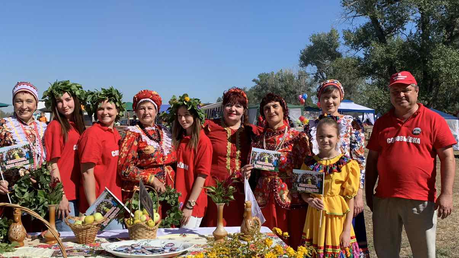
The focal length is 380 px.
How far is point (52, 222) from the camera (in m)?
2.89
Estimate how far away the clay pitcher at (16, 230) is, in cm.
275.6
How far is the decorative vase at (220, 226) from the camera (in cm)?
295.7
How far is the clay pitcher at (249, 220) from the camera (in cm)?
288.1
